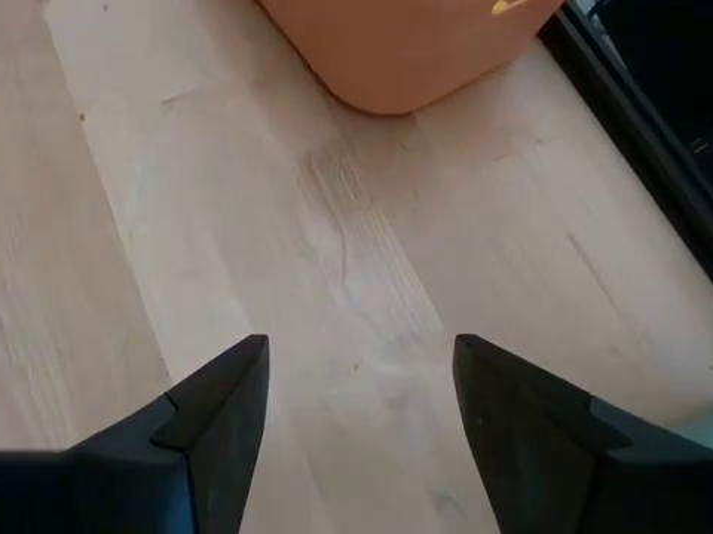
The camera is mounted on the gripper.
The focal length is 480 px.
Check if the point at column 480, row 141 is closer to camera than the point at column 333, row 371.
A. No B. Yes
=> A
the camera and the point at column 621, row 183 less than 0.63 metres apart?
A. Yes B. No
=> A
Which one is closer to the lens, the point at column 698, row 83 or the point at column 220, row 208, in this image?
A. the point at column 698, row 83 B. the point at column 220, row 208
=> B
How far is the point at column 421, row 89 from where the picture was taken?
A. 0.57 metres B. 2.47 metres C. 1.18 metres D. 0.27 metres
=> D
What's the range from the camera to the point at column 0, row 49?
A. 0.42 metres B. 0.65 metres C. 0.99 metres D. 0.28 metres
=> D
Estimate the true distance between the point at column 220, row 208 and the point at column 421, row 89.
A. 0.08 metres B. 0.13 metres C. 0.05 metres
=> B
